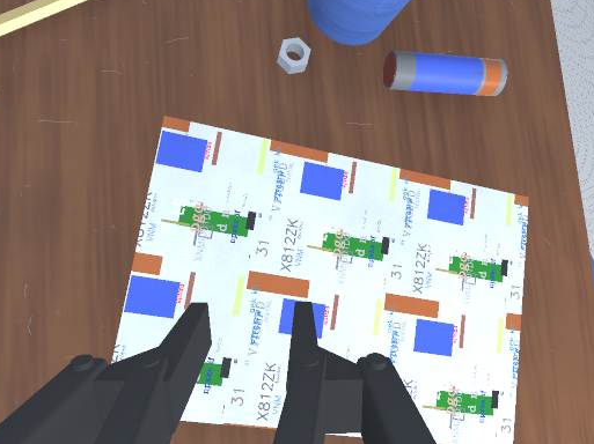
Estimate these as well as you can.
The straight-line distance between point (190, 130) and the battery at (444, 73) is 14.4 cm.
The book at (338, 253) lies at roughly 23.2 cm from the camera.
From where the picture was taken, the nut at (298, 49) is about 26.3 cm away.
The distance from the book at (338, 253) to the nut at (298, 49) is 11.9 cm.
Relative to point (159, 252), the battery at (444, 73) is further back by 4.5 cm.
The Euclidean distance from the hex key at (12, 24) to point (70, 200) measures 9.0 cm.
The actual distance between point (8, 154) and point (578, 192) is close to 32.4 cm.
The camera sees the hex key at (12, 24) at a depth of 23.5 cm.
